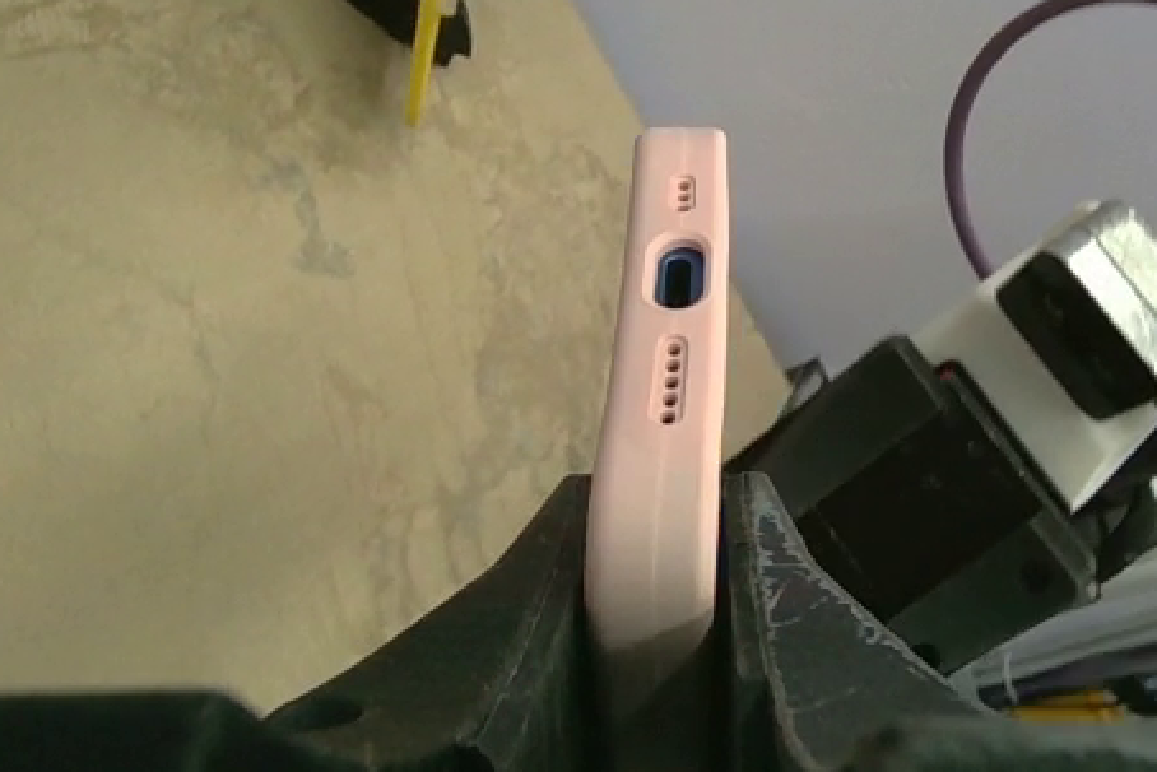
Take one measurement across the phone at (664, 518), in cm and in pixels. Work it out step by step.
Actual span ≈ 1.2 cm
Opposite edges: (589, 516), (716, 520)
Apparent span = sqrt((716 - 589)^2 + (520 - 516)^2) = 127 px
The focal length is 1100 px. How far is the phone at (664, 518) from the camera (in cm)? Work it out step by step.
Distance = focal length * actual span / apparent span = 1100 * 1.2 / 127 = 10.4 cm
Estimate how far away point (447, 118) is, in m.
0.588
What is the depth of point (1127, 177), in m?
0.734
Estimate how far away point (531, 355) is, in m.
0.572
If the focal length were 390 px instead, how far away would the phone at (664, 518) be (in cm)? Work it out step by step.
Distance = focal length * actual span / apparent span = 390 * 1.2 / 127 = 3.7 cm
